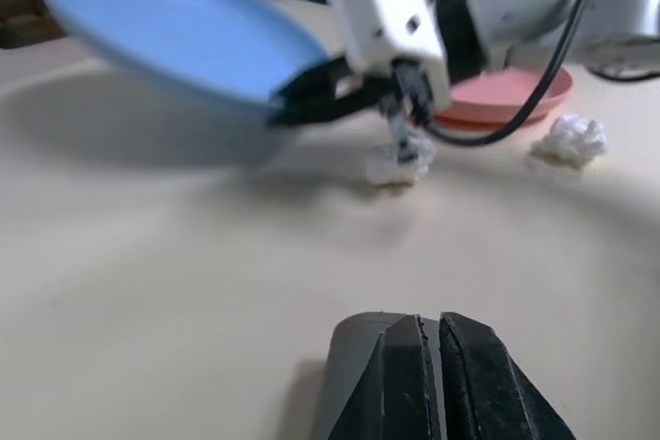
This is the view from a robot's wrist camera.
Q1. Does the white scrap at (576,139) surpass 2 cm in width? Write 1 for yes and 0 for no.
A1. 1

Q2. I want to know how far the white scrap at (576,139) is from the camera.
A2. 35.7 cm.

